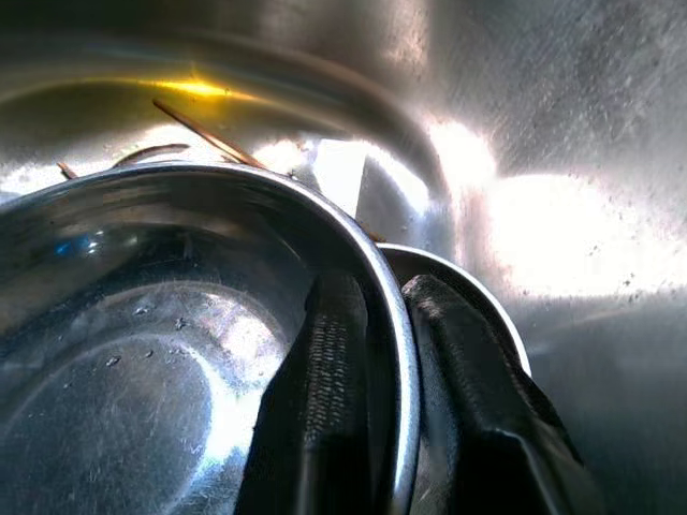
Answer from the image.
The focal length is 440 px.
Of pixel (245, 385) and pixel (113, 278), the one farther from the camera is pixel (113, 278).
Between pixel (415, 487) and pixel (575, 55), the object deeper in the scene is pixel (575, 55).
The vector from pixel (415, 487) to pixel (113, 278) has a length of 13.4 centimetres.
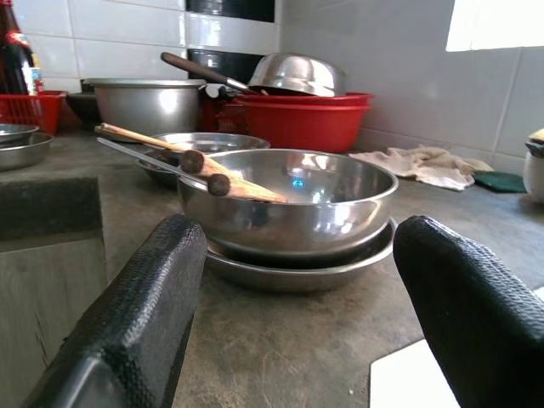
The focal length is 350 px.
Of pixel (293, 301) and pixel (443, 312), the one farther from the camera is pixel (293, 301).
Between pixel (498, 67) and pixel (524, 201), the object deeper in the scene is pixel (498, 67).
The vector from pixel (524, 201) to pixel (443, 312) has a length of 45.1 centimetres.
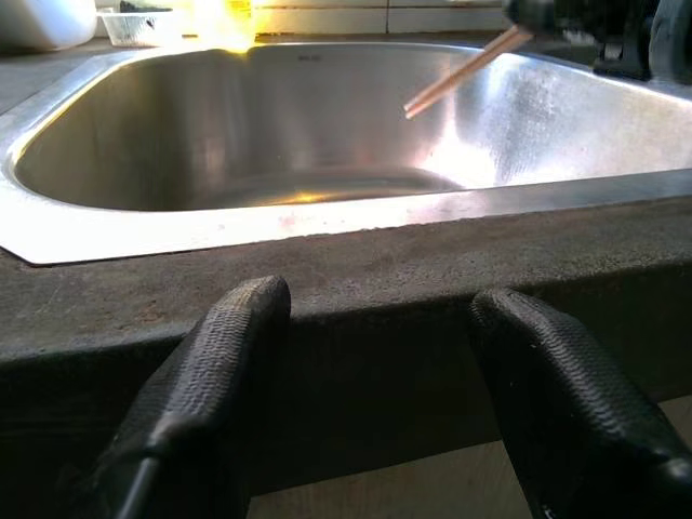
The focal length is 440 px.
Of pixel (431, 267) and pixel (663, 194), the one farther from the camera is pixel (663, 194).
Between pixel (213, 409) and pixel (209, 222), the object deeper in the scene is pixel (209, 222).
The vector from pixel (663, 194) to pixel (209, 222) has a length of 17.2 centimetres.
